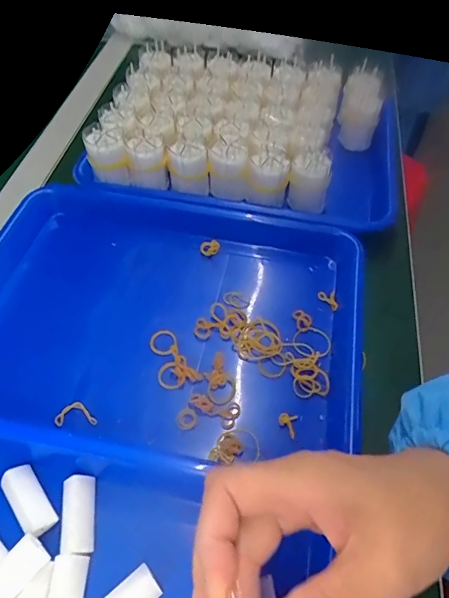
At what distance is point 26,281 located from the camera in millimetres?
407

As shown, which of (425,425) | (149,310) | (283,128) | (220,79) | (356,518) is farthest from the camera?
(220,79)

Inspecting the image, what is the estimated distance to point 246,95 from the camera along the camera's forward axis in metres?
0.469

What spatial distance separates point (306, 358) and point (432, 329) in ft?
0.927

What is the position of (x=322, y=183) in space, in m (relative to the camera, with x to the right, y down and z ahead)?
(0.093, -0.110, 0.412)

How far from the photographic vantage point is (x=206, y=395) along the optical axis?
33.1cm

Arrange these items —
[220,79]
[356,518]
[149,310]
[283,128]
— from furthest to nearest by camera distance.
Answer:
[220,79] > [283,128] > [149,310] > [356,518]

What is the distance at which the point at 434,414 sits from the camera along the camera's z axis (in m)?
0.229

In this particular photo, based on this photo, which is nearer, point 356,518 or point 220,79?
point 356,518

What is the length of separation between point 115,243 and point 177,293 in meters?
0.086

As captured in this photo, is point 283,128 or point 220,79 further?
point 220,79

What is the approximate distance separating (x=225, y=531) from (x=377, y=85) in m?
0.435

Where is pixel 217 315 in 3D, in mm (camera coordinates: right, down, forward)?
(-6, 14, 371)

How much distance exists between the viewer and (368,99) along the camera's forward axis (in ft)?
1.470

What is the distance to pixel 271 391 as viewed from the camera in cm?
33.8

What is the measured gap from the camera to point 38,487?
0.292 metres

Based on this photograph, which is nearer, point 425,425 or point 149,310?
point 425,425

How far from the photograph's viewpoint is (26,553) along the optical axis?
0.836ft

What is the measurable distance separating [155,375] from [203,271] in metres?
0.115

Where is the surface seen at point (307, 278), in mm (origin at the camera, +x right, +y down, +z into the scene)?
(78, -19, 408)

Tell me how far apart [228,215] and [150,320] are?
0.129 metres

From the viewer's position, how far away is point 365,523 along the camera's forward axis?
0.184 meters
